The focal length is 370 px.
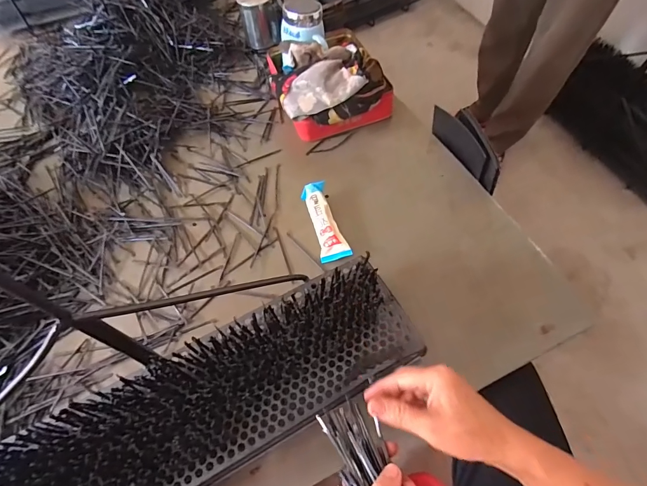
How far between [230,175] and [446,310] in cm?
44.2

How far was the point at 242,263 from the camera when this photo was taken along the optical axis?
58.9 cm

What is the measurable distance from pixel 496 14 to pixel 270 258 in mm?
1079

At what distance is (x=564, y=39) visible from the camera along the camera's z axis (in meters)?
0.959

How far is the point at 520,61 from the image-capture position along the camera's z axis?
1189 millimetres

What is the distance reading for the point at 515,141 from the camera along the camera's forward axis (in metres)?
1.365

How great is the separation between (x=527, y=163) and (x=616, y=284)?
1.540 feet

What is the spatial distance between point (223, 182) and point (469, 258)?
44.5 cm

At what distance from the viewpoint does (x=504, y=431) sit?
31.5 centimetres

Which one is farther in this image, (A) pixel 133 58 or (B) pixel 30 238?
(A) pixel 133 58

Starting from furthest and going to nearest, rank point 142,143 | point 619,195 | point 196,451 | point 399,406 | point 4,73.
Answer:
point 619,195
point 4,73
point 142,143
point 196,451
point 399,406

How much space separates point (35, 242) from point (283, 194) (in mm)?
418

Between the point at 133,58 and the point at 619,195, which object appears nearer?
the point at 133,58

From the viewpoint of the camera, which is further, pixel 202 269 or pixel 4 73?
pixel 4 73

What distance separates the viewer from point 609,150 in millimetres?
1303

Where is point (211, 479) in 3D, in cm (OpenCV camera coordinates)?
(-11.6, 24.5, 38.4)

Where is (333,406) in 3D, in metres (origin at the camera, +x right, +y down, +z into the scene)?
(0.010, 0.171, 0.386)

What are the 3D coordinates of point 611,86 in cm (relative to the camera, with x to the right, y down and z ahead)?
(94.0, -51.2, 120.9)

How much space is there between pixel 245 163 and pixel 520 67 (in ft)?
3.321

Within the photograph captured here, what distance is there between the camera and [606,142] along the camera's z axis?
130.4cm

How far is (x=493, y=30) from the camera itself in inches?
45.91

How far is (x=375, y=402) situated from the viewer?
34.6cm

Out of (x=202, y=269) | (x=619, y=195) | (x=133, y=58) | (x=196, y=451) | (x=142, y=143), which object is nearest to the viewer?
(x=196, y=451)
